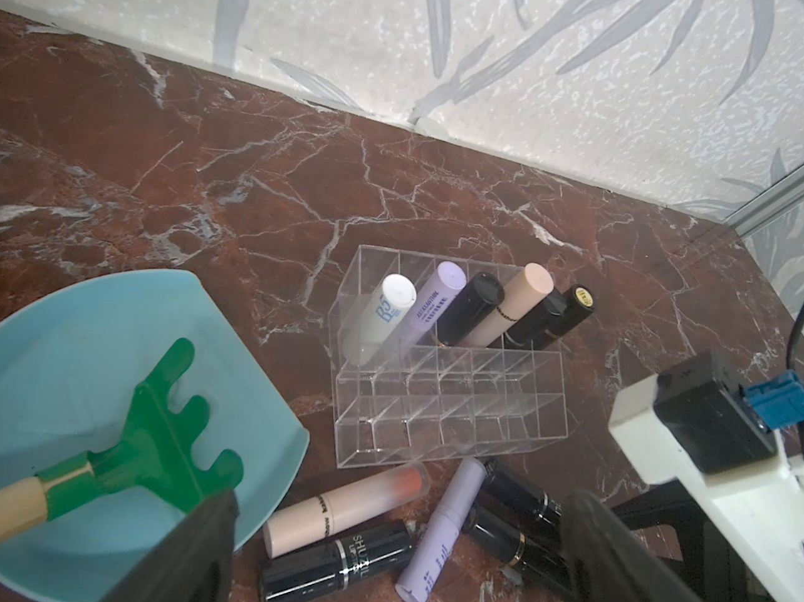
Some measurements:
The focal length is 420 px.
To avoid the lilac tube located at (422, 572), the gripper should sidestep left.
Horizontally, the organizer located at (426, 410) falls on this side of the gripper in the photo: right
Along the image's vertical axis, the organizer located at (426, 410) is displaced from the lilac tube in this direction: up.
